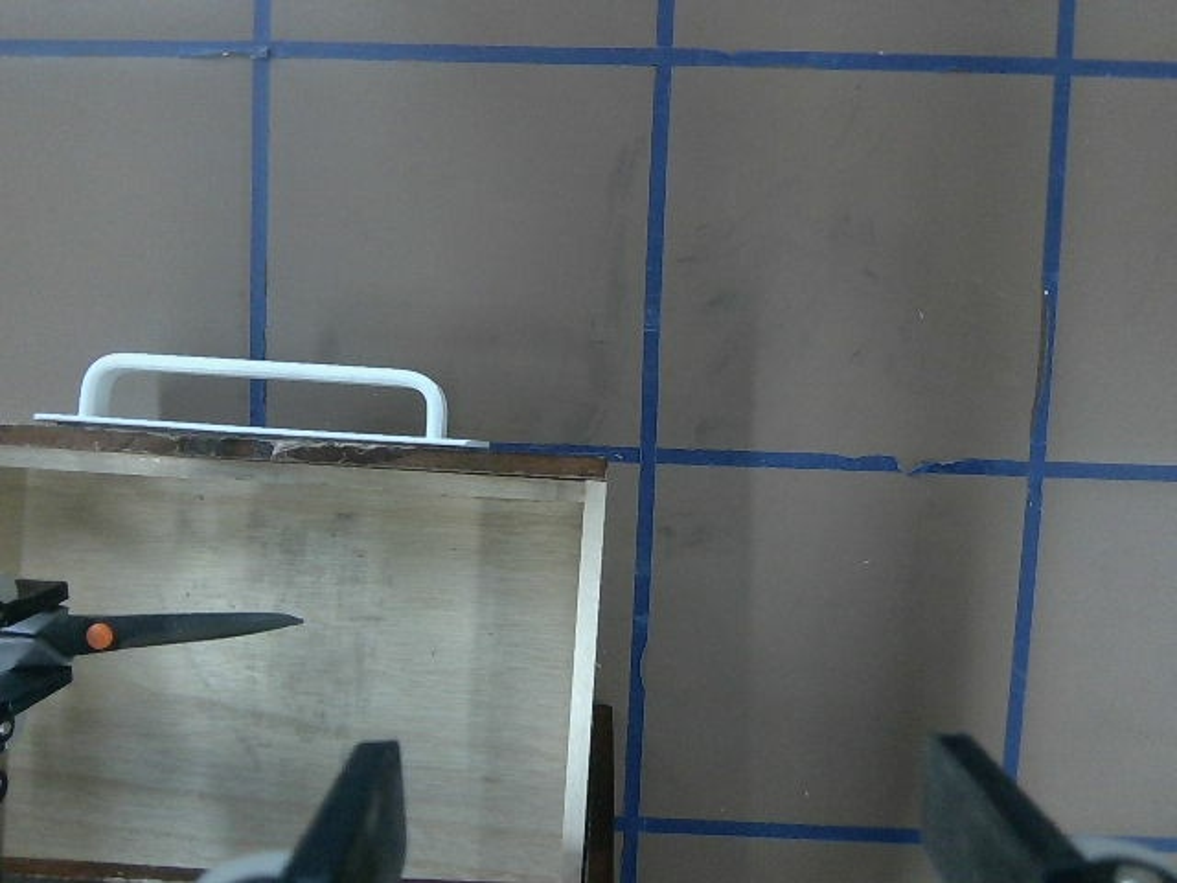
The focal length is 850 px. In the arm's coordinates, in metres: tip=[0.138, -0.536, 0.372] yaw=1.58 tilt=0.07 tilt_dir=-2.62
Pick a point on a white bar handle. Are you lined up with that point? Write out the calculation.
White bar handle: at (100, 378)
Spot straight below the gripper: (635, 517)
Gap right in the image ≈ -0.271 m
Gap up in the image ≈ 0.086 m
Image right, in the arm's axes = (cos(yaw), sin(yaw)) = (cos(1.58), sin(1.58)) = (-0.009, 1.000)
Image up, in the arm's axes = (-sin(yaw), cos(yaw)) = (-1.000, -0.009)
Move = gap right * image right + gap up * image up = -0.271 * (-0.009, 1.000) + 0.086 * (-1.000, -0.009) = (-0.084, -0.272) m
New position = tip + move = (0.138, -0.536) + (-0.084, -0.272) = (0.054, -0.808) m
Length of the move = sqrt((-0.084)^2 + (-0.272)^2) = 0.285 m
Lined up (within 0.02 m)? 0.285 >= 0.02, so no
